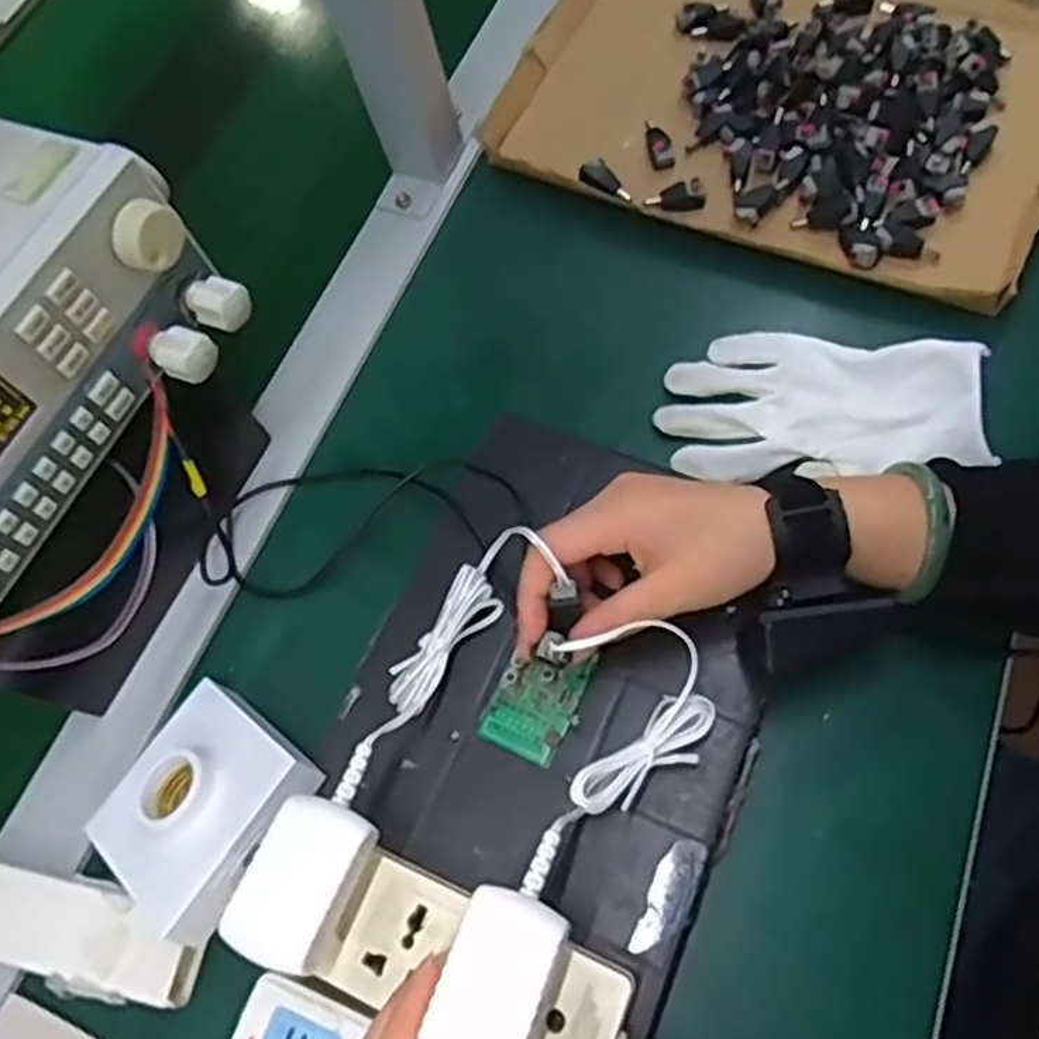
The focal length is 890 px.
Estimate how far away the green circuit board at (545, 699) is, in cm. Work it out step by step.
Endpoints: (596, 653), (539, 766)
Actual size: about 6.2 cm
Apparent size = sqrt((596 - 539)^2 + (766 - 653)^2) = 127 px
Depth = focal length * actual size / apparent size = 890 * 6.2 / 127 = 43.4 cm
